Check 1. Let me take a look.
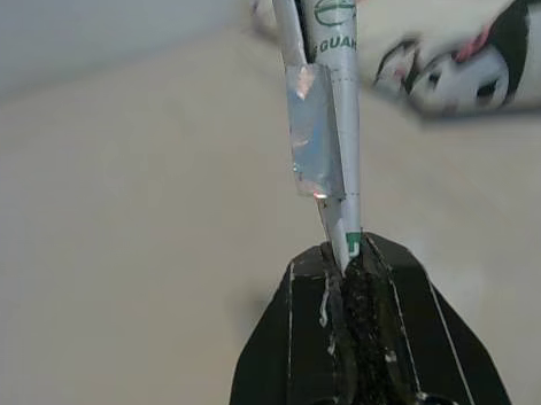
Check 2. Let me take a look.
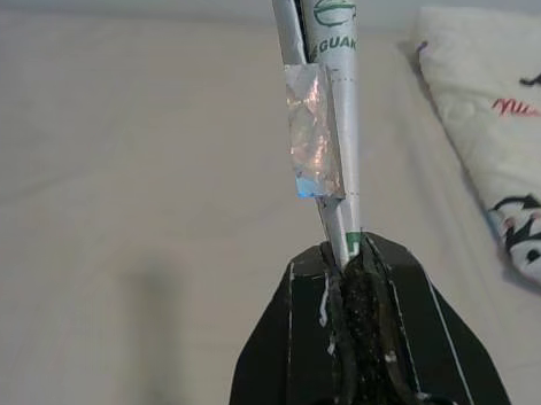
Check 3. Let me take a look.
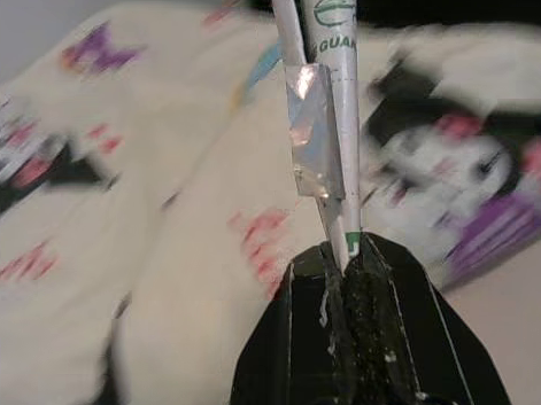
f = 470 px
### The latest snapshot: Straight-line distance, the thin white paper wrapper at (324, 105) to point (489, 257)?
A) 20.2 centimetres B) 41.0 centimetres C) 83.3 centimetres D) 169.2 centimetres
B)

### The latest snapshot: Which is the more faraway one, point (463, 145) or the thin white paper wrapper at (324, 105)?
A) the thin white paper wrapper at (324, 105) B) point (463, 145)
B)

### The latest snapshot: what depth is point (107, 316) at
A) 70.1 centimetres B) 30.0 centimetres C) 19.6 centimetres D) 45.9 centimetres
D)

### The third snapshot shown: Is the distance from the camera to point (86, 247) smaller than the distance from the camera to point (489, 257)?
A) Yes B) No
B)

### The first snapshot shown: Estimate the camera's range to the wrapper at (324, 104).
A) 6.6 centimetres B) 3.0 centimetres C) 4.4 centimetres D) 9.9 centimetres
D)

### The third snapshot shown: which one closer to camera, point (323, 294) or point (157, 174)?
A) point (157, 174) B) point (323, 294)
B)

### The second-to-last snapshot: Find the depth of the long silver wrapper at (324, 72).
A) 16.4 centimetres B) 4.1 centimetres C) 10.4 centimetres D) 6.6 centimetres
C)

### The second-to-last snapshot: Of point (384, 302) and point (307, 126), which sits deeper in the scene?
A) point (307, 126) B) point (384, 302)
A)

